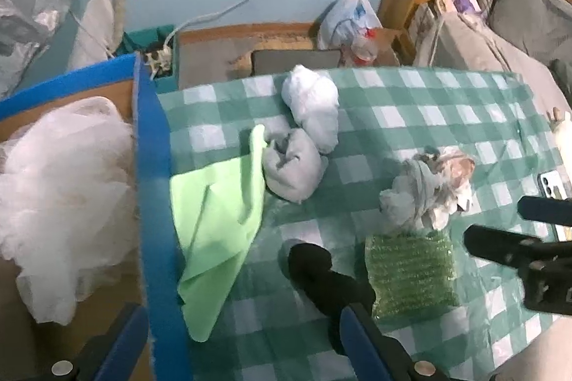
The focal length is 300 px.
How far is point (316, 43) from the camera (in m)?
1.19
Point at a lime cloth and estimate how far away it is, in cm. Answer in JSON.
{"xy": [220, 228], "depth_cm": 26.5}
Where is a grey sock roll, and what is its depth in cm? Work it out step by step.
Position in the image: (294, 168)
Endpoints: (267, 185), (318, 152)
Size in the image = √((318 - 267)² + (185 - 152)²) = 61 px
Physical size ≈ 5.4 cm
Distance = focal length · physical size / size in the image = 300 · 5.4 / 61 = 26.6 cm
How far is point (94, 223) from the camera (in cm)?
16.6
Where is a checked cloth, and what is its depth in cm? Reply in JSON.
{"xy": [418, 109], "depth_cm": 30.6}
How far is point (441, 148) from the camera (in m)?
0.29
